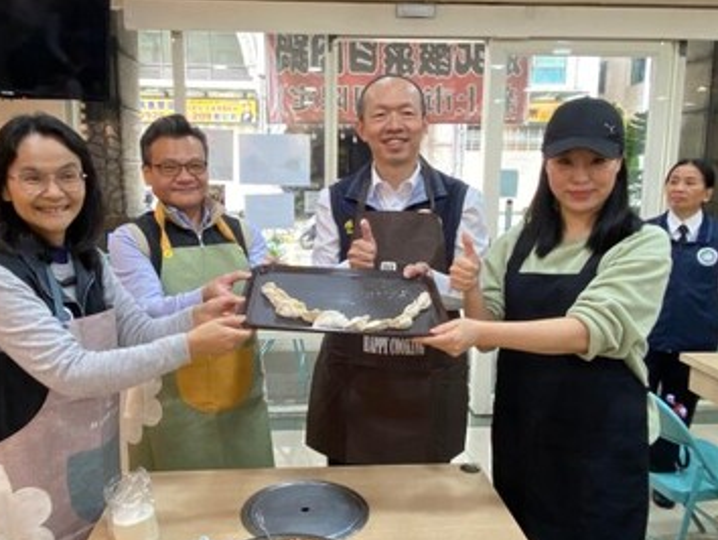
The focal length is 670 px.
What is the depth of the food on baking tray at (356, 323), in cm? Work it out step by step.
Edges: (261, 292), (431, 301)
Real size ≈ 37.2 cm
Size in pixels = √((431 - 261)² + (301 - 292)²) = 170 px
Depth = focal length · real size / size in pixels = 670 · 37.2 / 170 = 146.6 cm
